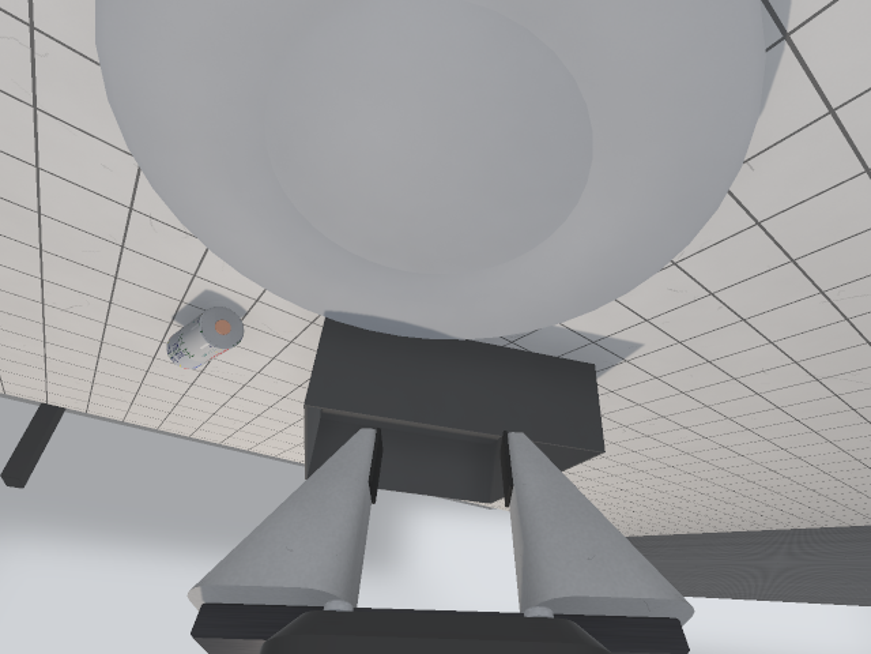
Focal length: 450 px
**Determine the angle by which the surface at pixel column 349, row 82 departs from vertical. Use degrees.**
90 deg

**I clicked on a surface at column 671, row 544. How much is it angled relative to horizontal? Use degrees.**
90 deg

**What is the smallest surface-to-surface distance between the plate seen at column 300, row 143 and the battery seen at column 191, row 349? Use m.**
0.074 m

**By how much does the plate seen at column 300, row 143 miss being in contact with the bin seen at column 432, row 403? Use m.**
0.018 m

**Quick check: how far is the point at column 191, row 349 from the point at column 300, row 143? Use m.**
0.203 m

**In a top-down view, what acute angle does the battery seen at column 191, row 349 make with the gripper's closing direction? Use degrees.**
42 deg

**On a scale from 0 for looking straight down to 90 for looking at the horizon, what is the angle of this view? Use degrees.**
59 deg

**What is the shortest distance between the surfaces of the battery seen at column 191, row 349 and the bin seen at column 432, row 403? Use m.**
0.058 m

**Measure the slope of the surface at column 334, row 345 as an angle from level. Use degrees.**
90 deg

